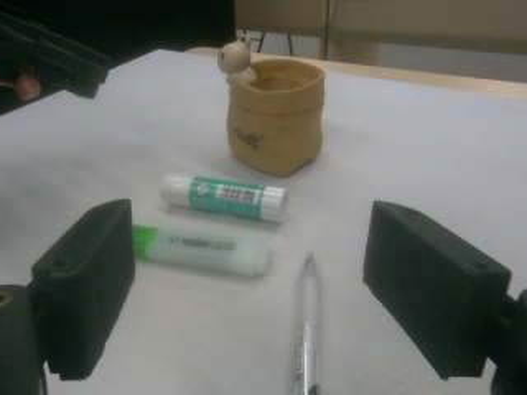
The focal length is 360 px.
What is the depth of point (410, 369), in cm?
17.1
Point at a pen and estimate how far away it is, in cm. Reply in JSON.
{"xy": [308, 285], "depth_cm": 20.5}
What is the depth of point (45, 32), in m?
0.278
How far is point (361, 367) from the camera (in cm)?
17.5
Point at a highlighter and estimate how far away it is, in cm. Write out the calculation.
Pixel: (228, 254)
Edges: (198, 266), (203, 234)
Size in pixels = sqrt((203 - 198)**2 + (266 - 234)**2) = 32 px
Real size ~ 2.2 cm
Distance = focal length * real size / size in pixels = 360 * 2.2 / 32 = 24.8 cm
